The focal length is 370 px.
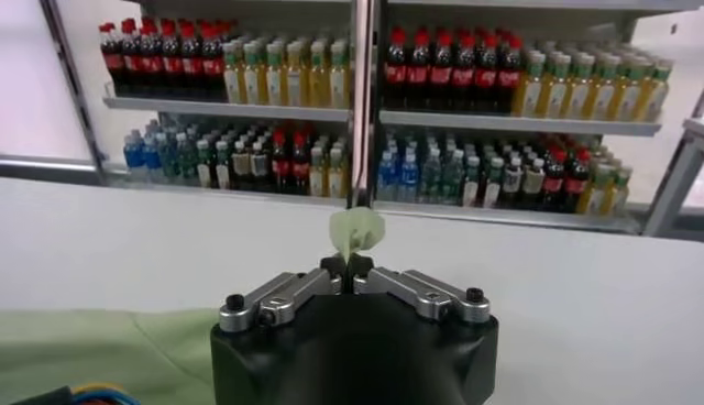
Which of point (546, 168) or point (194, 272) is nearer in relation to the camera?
point (194, 272)

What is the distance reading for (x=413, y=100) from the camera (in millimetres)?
1226

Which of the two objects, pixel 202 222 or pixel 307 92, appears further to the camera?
pixel 307 92

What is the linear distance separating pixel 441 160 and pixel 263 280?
3.494ft

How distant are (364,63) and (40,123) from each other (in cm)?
214.1

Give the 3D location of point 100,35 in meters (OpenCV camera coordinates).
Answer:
(-0.876, -0.586, 1.239)

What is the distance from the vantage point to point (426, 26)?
1.335 m

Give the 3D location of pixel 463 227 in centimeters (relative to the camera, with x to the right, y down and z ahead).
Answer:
(13.2, 2.5, 44.9)

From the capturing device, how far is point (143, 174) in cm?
142.7

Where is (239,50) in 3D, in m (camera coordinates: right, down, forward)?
(-0.397, -0.531, 1.230)

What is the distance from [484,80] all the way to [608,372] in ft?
3.457

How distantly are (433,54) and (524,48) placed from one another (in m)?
0.301

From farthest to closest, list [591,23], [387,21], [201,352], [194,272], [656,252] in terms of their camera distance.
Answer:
1. [591,23]
2. [387,21]
3. [656,252]
4. [194,272]
5. [201,352]

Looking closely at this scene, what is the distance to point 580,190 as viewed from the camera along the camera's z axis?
1.247 metres

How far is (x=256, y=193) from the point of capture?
1.335 meters

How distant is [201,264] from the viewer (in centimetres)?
36.6

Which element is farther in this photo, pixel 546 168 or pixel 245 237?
pixel 546 168

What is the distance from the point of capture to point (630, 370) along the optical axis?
0.280m

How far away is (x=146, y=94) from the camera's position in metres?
1.293

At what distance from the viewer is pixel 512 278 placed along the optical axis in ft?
1.207

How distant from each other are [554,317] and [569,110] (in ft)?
3.498

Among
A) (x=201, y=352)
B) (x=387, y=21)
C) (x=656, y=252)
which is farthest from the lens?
(x=387, y=21)

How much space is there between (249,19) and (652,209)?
5.132 ft
